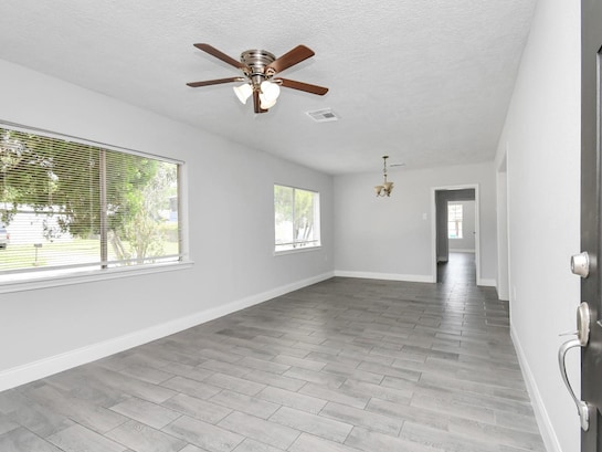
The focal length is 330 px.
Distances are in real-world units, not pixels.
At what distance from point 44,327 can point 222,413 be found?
1799 mm

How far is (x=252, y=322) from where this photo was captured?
4.26 meters

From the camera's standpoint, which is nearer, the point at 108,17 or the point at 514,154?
the point at 108,17

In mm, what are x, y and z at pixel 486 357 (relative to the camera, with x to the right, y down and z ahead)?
(1721, 1216, 2960)

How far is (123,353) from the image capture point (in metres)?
3.33

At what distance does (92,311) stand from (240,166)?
269cm

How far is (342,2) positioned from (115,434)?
287cm

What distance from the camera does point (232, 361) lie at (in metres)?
3.04

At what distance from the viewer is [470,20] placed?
2024mm

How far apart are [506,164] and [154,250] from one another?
419 cm

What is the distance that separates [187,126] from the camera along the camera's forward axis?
4.16 m

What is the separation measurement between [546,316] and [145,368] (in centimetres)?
305

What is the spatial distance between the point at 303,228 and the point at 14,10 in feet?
17.6

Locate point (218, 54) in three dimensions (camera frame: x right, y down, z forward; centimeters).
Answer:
(-48, -101, 197)

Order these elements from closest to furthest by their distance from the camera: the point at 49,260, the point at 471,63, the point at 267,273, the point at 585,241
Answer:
the point at 585,241 → the point at 471,63 → the point at 49,260 → the point at 267,273

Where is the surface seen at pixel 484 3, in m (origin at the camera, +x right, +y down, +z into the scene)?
(1.07, -1.30, 1.88)

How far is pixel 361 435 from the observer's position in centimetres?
192

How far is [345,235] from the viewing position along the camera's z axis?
313 inches

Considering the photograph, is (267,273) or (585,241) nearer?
(585,241)

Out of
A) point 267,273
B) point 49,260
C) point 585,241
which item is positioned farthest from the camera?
point 267,273

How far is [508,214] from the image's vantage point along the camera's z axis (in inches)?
133

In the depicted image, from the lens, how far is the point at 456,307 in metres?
4.75
